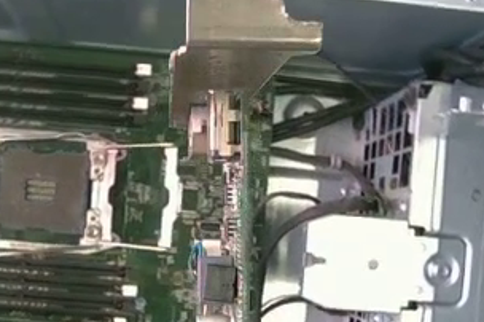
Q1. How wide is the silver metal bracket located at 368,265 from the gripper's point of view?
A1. 48 mm

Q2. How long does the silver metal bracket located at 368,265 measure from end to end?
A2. 84 mm

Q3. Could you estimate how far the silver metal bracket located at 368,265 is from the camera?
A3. 326 mm

